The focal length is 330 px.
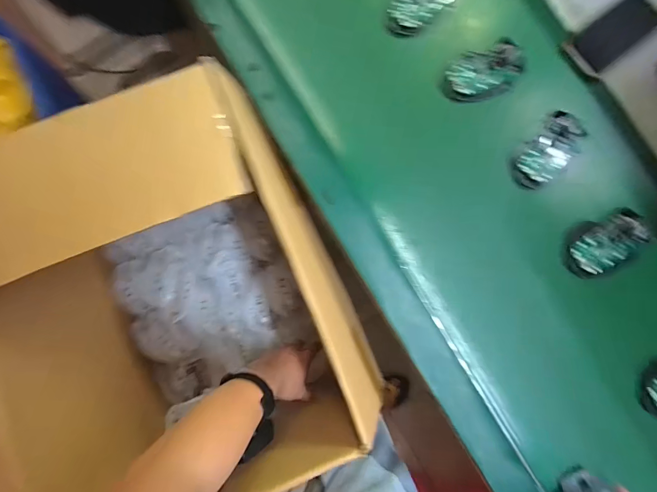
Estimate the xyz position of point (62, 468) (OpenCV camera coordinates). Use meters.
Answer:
(-0.316, 0.264, 0.395)

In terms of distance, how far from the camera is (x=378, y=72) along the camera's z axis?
2.380 ft

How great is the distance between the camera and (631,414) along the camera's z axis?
0.447 meters

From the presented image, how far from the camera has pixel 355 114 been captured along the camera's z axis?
781 millimetres

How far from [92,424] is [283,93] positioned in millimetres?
536

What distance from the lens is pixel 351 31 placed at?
2.322ft

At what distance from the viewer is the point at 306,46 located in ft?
2.466

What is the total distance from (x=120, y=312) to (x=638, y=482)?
33.36 inches

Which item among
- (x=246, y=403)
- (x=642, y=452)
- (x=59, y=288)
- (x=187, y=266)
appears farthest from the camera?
(x=187, y=266)

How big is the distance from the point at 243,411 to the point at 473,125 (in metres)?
0.610

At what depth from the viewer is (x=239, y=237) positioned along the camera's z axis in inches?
26.05

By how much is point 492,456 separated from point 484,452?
0.045 feet

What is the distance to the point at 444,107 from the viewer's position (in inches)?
26.30

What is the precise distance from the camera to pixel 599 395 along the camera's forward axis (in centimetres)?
46.2

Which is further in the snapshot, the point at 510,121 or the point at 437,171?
the point at 437,171

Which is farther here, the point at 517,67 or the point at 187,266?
the point at 187,266

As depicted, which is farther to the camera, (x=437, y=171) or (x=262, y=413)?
(x=437, y=171)

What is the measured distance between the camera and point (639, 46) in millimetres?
484

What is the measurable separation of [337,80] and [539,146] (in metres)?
0.476

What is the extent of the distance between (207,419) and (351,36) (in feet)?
2.457

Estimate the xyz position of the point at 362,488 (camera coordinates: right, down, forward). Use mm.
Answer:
(47, 331, 454)

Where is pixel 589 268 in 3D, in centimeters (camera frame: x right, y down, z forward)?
(34.6, 3.0, 44.1)

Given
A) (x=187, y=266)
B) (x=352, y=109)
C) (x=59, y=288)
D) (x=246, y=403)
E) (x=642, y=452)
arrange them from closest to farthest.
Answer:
(x=246, y=403)
(x=642, y=452)
(x=59, y=288)
(x=187, y=266)
(x=352, y=109)
